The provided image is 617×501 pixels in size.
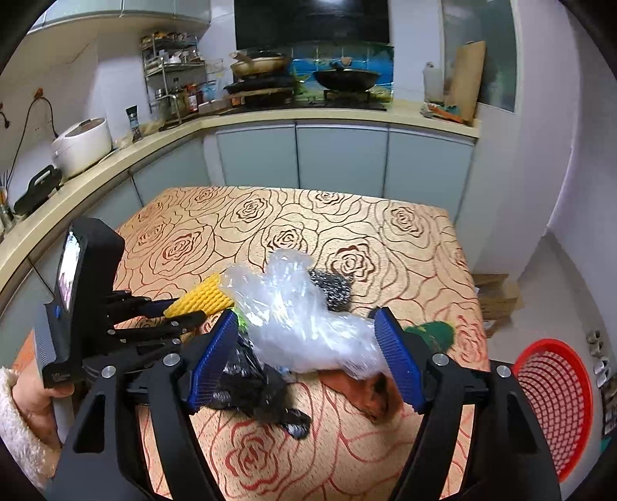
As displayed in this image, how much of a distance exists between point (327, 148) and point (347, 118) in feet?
0.479

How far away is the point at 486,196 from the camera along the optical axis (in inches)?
26.83

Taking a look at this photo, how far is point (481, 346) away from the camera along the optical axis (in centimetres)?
18.2

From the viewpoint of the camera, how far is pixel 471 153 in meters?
0.736

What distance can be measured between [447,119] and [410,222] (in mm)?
781

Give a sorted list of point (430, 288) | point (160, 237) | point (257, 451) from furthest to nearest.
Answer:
point (160, 237) > point (430, 288) > point (257, 451)

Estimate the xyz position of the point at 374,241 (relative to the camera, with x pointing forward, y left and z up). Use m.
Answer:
(0.321, -0.094, 0.017)

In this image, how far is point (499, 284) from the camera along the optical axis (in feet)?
2.545

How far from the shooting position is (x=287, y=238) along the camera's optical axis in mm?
333

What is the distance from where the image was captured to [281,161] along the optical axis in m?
0.944

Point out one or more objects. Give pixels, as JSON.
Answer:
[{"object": "red basket", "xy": [552, 409]}, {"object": "clear plastic bag", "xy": [297, 320]}]

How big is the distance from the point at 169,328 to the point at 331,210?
11.74 inches

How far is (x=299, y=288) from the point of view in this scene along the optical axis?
15.7cm

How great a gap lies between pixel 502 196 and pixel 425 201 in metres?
0.383

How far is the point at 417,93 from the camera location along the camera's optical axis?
104.2 centimetres

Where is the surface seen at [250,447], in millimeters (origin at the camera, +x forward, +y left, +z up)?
(136, 43, -152)

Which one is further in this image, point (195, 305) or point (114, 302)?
point (195, 305)

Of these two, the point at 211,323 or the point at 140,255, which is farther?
the point at 140,255
